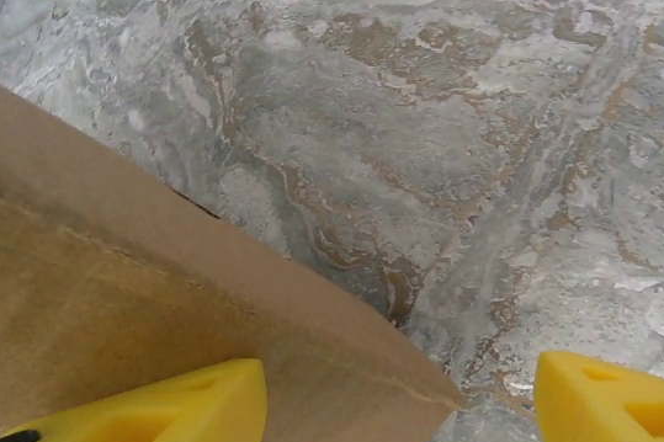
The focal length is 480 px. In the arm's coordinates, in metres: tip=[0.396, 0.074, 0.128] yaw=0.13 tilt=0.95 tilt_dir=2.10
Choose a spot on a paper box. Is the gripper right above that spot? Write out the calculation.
Paper box: pixel (147, 282)
Going straight down, the gripper lands at: (539, 386)
Offset right in the image ≈ -0.023 m
Offset up in the image ≈ 0.013 m
Image right, in the arm's axes = (cos(yaw), sin(yaw)) = (cos(0.13), sin(0.13)) = (0.992, 0.130)
Image up, in the arm's axes = (-sin(yaw), cos(yaw)) = (-0.130, 0.992)
Move = offset right * image right + offset up * image up = -0.023 * (0.992, 0.130) + 0.013 * (-0.130, 0.992) = (-0.025, 0.010) m
Goal = tip + move = (0.396, 0.074) + (-0.025, 0.010) = (0.371, 0.084) m
Length of the move = sqrt((-0.025)^2 + 0.010^2) = 0.027 m
Lined up (within 0.02 m)? 0.027 >= 0.02, so no
